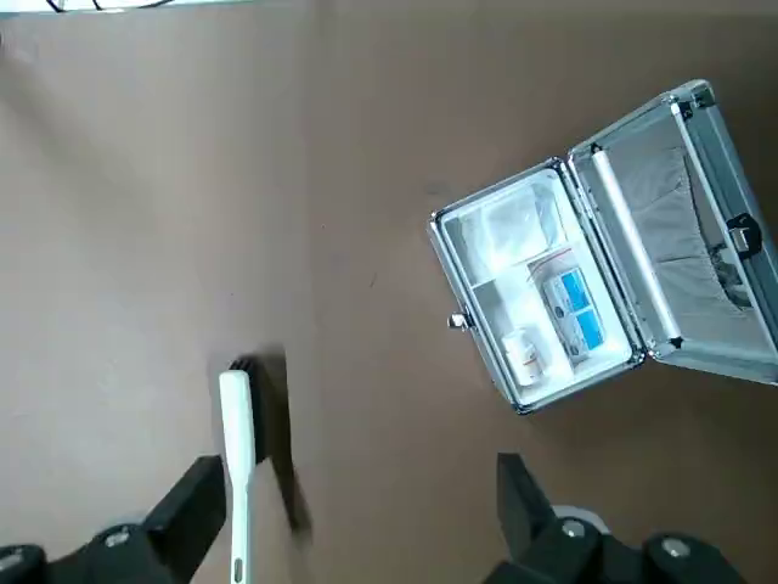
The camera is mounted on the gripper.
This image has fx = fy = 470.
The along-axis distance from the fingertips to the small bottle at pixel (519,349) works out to 14.8in.
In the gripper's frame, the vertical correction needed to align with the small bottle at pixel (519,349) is 2.1in down.
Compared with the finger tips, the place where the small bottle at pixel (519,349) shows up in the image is higher.
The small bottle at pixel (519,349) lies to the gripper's right.
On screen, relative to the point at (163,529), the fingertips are higher.
